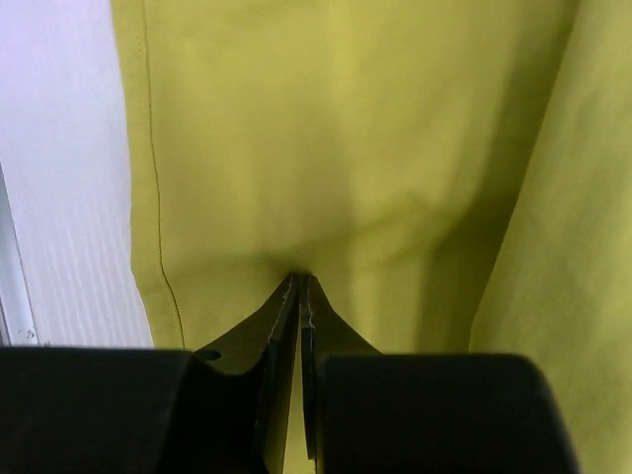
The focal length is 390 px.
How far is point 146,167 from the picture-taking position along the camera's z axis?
0.467ft

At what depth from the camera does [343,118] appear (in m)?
0.135

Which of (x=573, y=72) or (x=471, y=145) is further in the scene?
(x=471, y=145)

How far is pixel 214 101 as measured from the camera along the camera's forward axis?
0.136 meters

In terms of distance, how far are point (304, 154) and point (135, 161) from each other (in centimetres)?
6.3

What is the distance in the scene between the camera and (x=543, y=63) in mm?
129

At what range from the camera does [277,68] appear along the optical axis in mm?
133

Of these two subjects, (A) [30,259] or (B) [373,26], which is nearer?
(B) [373,26]

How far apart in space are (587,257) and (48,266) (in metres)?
0.189

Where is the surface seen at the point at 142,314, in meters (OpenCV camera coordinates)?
(-0.069, 0.028, 0.153)

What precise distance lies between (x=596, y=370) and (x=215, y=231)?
130mm

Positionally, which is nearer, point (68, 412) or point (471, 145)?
point (68, 412)

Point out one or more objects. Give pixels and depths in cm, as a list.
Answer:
- trousers (346, 128): 13.6 cm

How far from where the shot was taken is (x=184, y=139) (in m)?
0.139

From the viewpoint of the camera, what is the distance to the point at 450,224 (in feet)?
0.459

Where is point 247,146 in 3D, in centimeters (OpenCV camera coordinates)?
(-2.5, -3.5, 13.9)

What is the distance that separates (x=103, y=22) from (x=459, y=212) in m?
0.147

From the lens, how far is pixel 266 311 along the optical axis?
0.104m
